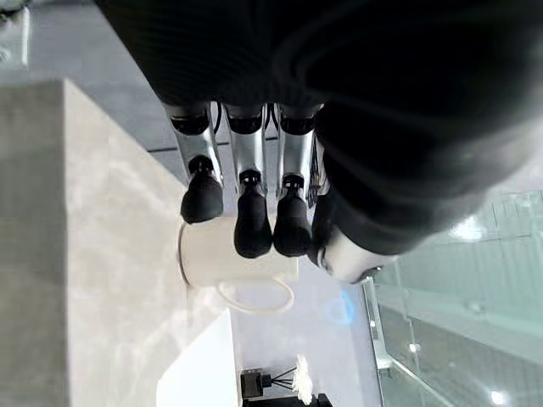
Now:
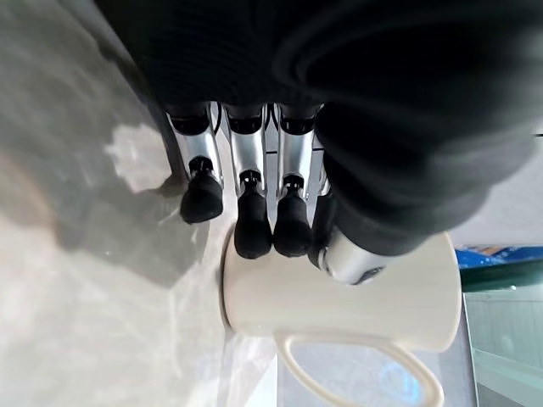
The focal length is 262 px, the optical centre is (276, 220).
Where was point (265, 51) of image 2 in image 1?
on the gripper
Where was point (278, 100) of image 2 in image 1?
on the gripper
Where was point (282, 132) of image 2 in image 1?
on the gripper
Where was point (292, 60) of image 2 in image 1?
on the gripper
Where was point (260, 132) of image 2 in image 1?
on the gripper
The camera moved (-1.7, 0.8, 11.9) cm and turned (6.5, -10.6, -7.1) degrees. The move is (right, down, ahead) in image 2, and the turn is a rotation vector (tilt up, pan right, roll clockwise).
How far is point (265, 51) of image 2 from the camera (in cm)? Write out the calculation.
In image 1: it moves with the camera, so can't triangulate
Depth ~ 6.7 cm
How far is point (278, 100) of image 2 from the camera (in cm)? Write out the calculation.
In image 1: it moves with the camera, so can't triangulate
Depth ~ 8.9 cm
